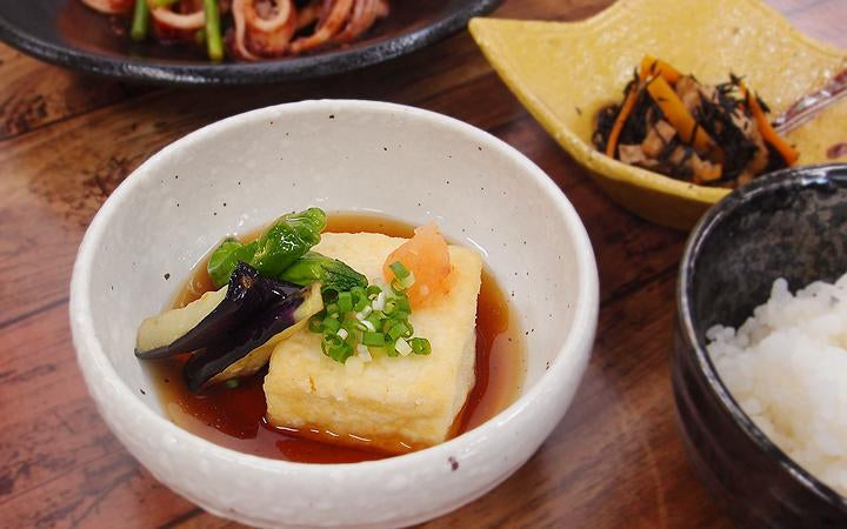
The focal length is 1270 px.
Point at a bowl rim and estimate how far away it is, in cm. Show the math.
Pixel: (451, 447)
Endpoints: (69, 301), (597, 301)
Size in pixels = 597 - 69 = 528 px
Real size ~ 13.3 cm
Distance = focal length * real size / size in pixels = 1270 * 13.3 / 528 = 32.0 cm
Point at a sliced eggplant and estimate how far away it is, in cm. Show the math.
Pixel: (211, 315)
Endpoints: (135, 352), (295, 285)
Size in pixels = sqrt((295 - 135)**2 + (352 - 285)**2) = 173 px
Real size ~ 4.6 cm
Distance = focal length * real size / size in pixels = 1270 * 4.6 / 173 = 33.8 cm
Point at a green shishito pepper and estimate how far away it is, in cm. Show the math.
Pixel: (269, 247)
Endpoints: (209, 273), (325, 222)
Size in pixels = sqrt((325 - 209)**2 + (273 - 222)**2) = 127 px
Real size ~ 3.4 cm
Distance = focal length * real size / size in pixels = 1270 * 3.4 / 127 = 34.0 cm
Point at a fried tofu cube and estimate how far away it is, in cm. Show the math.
Pixel: (382, 379)
Endpoints: (279, 426), (479, 289)
Size in pixels = sqrt((479 - 279)**2 + (426 - 289)**2) = 242 px
Real size ~ 6.4 cm
Distance = focal length * real size / size in pixels = 1270 * 6.4 / 242 = 33.6 cm
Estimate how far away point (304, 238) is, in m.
0.346
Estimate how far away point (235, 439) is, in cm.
34.2
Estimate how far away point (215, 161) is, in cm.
38.2
